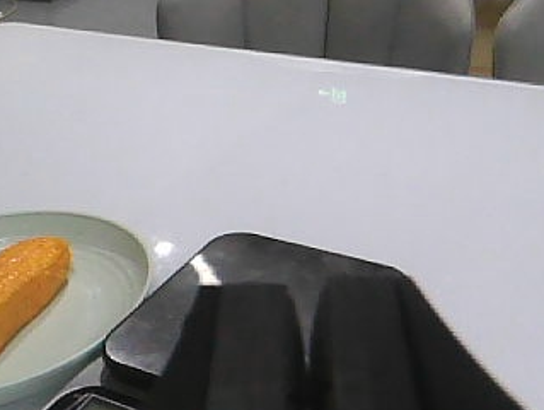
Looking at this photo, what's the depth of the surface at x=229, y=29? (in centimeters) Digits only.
129.4
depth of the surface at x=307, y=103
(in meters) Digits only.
0.868
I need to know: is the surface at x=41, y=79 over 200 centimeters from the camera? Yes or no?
no
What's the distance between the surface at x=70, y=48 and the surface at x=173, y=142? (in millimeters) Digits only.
367
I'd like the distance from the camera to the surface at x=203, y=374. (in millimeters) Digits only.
92
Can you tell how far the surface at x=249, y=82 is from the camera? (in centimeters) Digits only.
92.9
